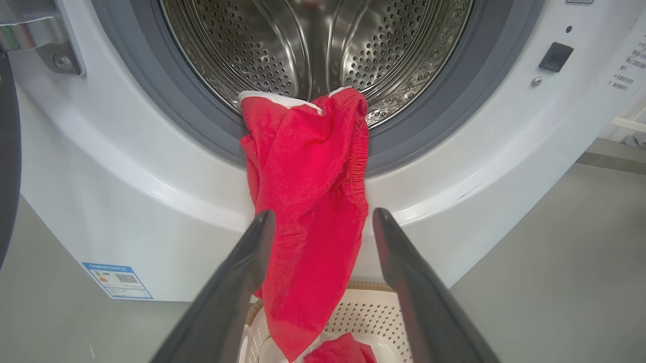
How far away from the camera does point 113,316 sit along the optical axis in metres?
0.406

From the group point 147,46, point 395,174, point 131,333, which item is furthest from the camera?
point 131,333

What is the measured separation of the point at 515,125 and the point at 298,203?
0.236 metres

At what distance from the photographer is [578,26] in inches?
7.26

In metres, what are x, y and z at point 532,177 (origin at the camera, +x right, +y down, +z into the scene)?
(0.225, -0.016, 0.256)

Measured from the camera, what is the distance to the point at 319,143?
0.851ft

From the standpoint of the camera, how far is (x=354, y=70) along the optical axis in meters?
0.567

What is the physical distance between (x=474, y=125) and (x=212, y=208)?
1.045 feet

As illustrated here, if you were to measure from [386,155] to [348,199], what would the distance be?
6.9cm

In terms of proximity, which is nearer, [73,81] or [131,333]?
[73,81]

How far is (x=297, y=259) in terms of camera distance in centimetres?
26.7

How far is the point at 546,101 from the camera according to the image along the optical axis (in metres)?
0.226

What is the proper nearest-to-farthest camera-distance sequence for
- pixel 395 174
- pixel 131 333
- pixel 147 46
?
pixel 147 46, pixel 395 174, pixel 131 333

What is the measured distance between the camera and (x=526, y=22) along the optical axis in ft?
0.622

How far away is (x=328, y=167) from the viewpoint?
9.89 inches

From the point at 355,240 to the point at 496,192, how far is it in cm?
17.0

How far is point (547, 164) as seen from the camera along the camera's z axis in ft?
0.802

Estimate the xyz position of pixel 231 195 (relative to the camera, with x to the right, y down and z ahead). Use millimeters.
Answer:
(-116, 4, 306)

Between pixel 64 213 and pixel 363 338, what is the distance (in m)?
0.483

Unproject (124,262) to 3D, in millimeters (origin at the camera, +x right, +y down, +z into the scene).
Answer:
(-300, 107, 356)

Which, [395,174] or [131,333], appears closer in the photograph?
[395,174]

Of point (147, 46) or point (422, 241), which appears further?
point (422, 241)
